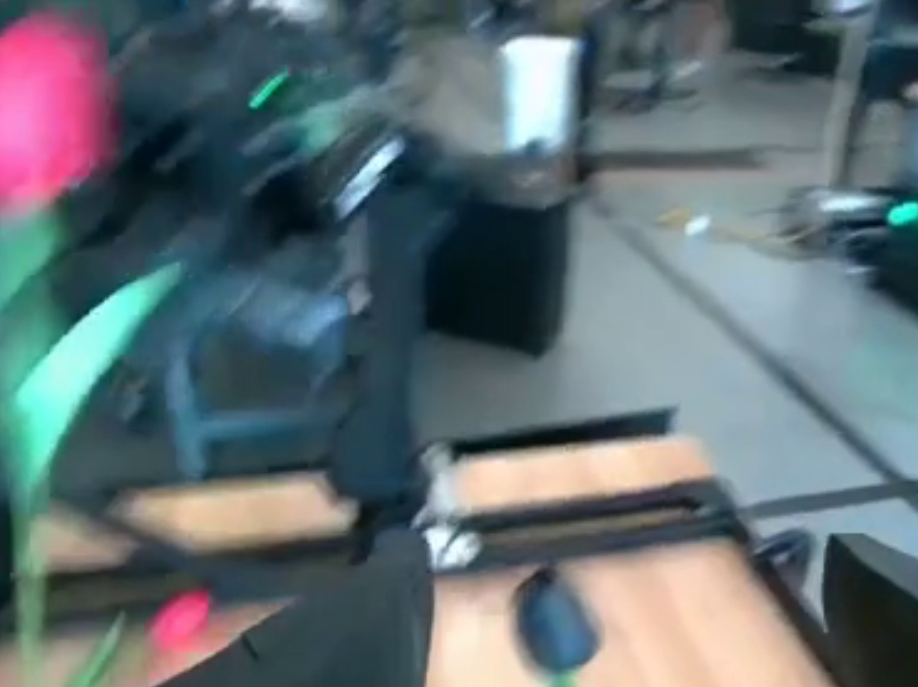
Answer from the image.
Q: if the hand moves 6in straight ahead, does it still fall short of the leaf at x=58, y=385
A: yes
Q: Compute the lateral displacement of the leaf at x=58, y=385 from the center of the fingertips.
A: left: 7.5in
